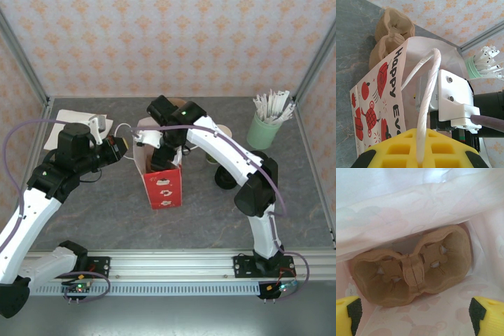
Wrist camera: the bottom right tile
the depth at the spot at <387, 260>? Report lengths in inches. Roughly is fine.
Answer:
10 in.
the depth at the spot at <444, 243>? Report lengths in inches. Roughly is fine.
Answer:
11 in.
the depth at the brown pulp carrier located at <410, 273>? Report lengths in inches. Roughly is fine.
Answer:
9 in.
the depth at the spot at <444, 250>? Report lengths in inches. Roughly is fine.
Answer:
11 in.
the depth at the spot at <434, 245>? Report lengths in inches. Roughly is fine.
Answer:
11 in.
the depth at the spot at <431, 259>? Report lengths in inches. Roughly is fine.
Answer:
11 in.
